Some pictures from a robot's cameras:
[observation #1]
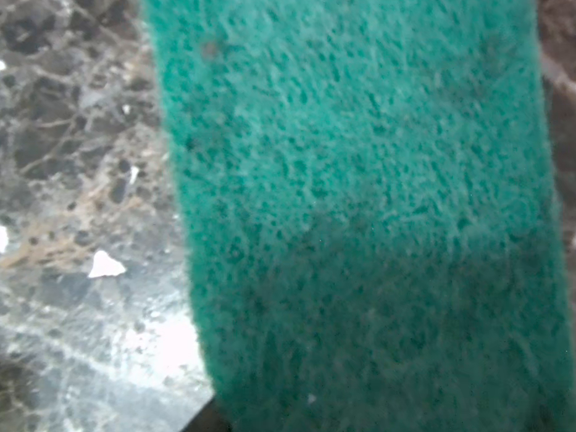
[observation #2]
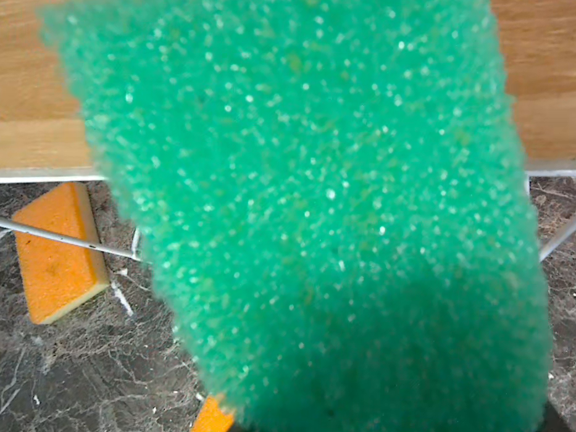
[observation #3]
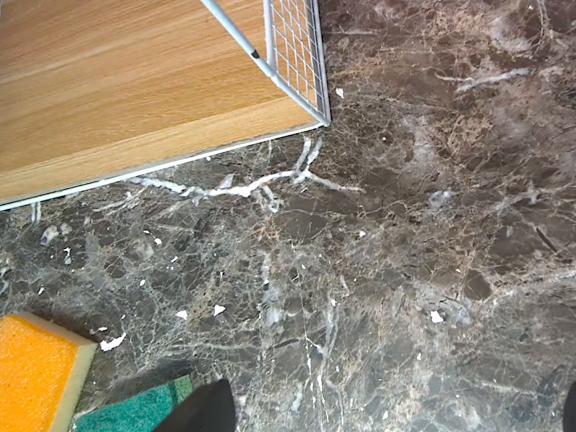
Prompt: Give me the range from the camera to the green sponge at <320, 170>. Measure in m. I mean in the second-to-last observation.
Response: 0.063

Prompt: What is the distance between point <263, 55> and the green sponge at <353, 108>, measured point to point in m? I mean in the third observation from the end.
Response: 0.018

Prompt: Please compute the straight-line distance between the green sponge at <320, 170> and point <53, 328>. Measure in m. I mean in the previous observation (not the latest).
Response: 0.491

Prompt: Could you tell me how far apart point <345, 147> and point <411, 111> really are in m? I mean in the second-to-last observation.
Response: 0.011

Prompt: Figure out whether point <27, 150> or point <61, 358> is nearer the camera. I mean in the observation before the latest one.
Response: point <27, 150>

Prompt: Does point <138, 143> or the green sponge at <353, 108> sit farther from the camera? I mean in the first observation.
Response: point <138, 143>

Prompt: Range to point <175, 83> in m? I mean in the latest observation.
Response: 0.343

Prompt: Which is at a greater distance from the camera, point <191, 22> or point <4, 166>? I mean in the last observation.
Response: point <4, 166>

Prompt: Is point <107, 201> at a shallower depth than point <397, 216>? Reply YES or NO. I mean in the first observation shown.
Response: NO

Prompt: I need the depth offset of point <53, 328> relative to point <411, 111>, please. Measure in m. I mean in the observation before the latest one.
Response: 0.431

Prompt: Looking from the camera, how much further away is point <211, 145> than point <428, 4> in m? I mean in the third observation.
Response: 0.048

